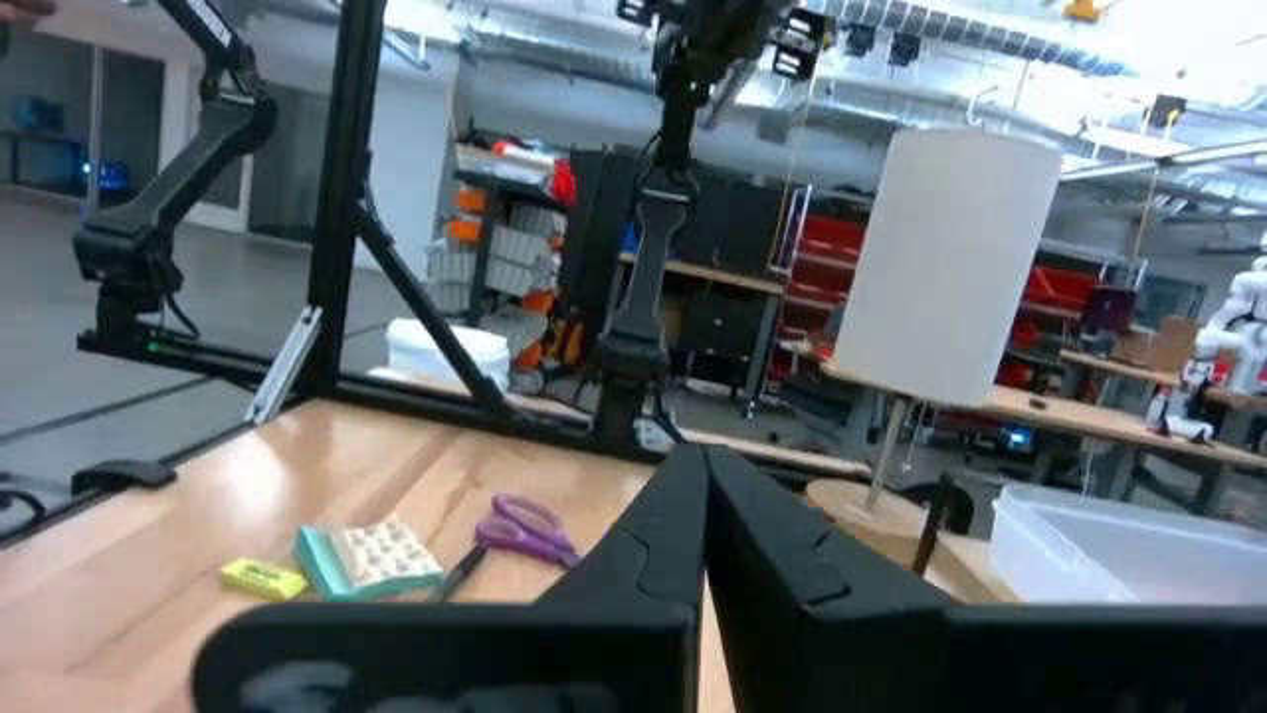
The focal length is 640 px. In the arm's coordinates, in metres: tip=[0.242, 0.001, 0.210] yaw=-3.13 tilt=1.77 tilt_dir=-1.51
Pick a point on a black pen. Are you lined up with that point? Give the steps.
Black pen: at (464, 567)
Going straight down, the gripper lands: below the image
Gap right in the image ≈ -0.095 m
Gap up in the image ≈ 0.326 m
Image right, in the arm's axes = (cos(yaw), sin(yaw)) = (cos(-3.13), sin(-3.13)) = (-1.000, -0.012)
Image up, in the arm's axes = (-sin(yaw), cos(yaw)) = (0.012, -1.000)
Move = gap right × image right + gap up × image up = -0.095 × (-1.000, -0.012) + 0.326 × (0.012, -1.000) = (0.099, -0.325) m
Target = tip + move = (0.242, 0.001) + (0.099, -0.325) = (0.341, -0.324) m
Length of the move = √(0.099² + (-0.325)²) = 0.340 m
Lined up (within 0.02 m)? 0.340 ≥ 0.02, so no
